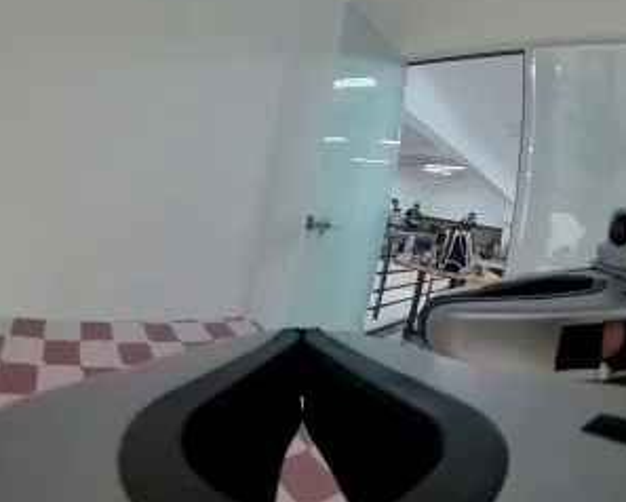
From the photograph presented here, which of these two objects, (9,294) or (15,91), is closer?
(15,91)

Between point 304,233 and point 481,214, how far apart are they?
206.4cm

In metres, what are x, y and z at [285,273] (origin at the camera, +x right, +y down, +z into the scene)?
(-0.150, 0.125, 1.781)

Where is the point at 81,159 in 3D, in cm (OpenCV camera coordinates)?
(-83.4, -29.2, 94.9)

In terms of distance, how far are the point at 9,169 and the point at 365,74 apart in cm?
195.2

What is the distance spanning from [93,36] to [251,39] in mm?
726

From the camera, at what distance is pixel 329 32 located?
157.9 centimetres

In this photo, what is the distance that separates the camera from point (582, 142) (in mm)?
1518

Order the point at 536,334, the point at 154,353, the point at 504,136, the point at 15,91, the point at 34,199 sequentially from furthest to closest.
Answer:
1. the point at 504,136
2. the point at 34,199
3. the point at 15,91
4. the point at 154,353
5. the point at 536,334

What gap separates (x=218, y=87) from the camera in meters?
1.234

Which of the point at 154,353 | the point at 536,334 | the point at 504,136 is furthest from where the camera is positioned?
the point at 504,136

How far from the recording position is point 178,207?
127.9cm

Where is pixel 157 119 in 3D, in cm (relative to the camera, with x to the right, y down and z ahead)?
(-62.2, -50.0, 109.8)

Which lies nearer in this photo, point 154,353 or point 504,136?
point 154,353

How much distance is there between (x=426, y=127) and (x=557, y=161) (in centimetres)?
125.2

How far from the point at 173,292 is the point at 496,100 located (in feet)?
8.512

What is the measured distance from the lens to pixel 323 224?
173.9 cm

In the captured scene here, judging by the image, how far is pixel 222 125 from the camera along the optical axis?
1.307 meters

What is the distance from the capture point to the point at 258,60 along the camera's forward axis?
1326 millimetres

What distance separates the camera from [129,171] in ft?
3.579

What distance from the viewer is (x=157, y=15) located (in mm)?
943

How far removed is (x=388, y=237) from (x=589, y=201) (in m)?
1.644

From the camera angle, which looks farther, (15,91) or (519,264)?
(519,264)
